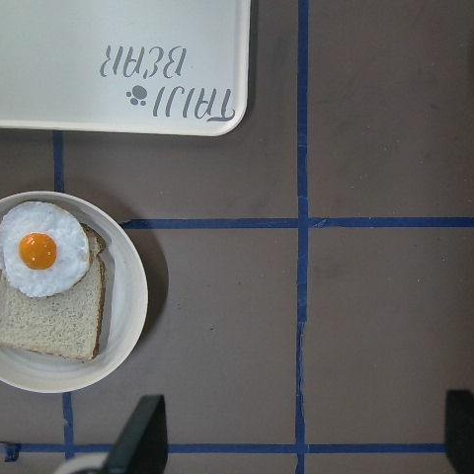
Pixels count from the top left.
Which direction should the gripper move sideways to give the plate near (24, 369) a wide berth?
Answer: right
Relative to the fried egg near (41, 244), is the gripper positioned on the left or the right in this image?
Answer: right
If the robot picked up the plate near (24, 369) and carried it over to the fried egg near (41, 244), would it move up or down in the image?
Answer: up
